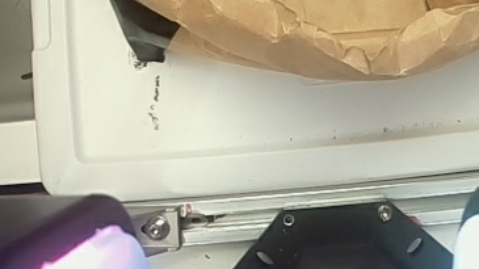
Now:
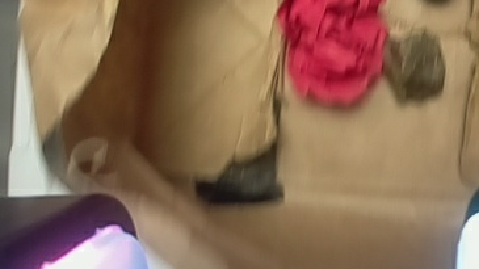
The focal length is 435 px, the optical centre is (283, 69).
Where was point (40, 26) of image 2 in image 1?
out of view
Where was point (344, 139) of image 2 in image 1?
out of view
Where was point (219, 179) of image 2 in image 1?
hidden
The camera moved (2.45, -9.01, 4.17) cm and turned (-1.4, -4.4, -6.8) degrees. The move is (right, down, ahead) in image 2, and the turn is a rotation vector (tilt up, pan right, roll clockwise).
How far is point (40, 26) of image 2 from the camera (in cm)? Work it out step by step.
In image 1: out of view, so can't triangulate
Depth by eye ≈ 16.2 cm
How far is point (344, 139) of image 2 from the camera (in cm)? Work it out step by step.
In image 1: out of view, so can't triangulate
Depth by eye ≈ 24.2 cm
